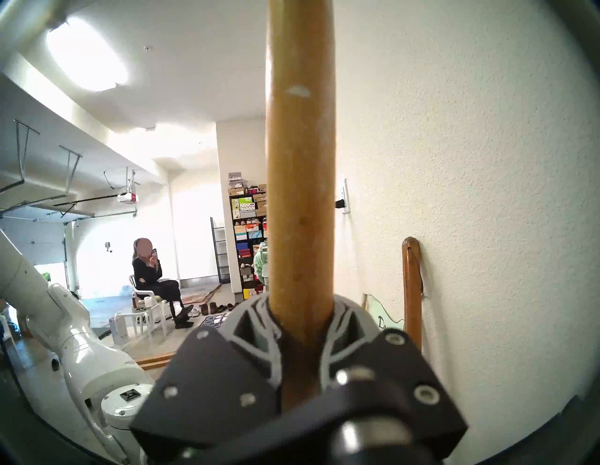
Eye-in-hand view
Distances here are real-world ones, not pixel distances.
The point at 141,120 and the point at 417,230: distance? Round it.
roughly 176 in
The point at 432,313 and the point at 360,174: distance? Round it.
roughly 16 in
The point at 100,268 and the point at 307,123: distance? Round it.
roughly 271 in
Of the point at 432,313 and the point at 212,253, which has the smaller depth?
the point at 432,313
